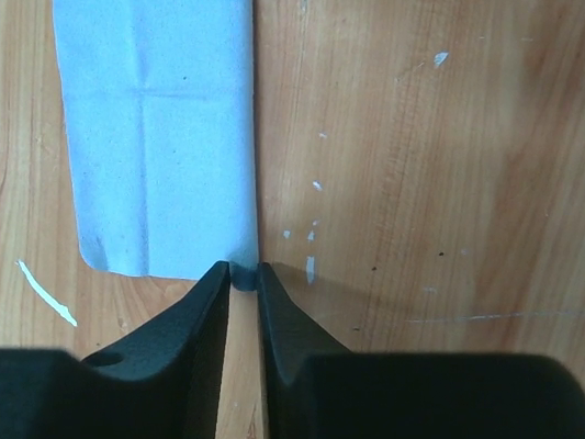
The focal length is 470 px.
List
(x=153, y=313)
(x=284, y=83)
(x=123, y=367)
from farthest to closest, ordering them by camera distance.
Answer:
(x=153, y=313), (x=284, y=83), (x=123, y=367)

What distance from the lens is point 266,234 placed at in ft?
0.490

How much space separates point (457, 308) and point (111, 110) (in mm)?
125

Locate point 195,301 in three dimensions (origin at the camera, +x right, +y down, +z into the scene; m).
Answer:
(-0.022, 0.019, 0.108)

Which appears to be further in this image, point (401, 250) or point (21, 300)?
point (21, 300)

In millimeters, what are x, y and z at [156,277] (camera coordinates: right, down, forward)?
(-48, 20, 164)

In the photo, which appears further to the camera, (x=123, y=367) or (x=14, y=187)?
(x=14, y=187)

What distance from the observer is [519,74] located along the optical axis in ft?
0.400

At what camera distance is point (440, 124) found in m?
0.129

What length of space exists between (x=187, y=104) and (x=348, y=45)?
0.052m

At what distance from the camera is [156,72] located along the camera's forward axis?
0.475 feet

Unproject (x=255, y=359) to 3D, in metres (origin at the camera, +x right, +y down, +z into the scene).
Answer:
(-0.013, 0.048, 0.161)

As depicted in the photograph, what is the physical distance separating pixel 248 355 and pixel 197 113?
0.082m

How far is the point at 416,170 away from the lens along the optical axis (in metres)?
0.134

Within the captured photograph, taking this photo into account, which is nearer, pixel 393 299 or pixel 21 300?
pixel 393 299

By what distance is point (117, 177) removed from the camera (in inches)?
6.20

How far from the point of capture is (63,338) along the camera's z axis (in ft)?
0.596

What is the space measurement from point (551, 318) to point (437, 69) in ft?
0.245

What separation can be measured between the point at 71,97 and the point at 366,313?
120mm

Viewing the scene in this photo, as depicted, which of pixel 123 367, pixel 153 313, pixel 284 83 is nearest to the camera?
pixel 123 367

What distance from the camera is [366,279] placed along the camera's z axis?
0.474ft

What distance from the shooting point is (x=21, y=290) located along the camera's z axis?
18.2cm
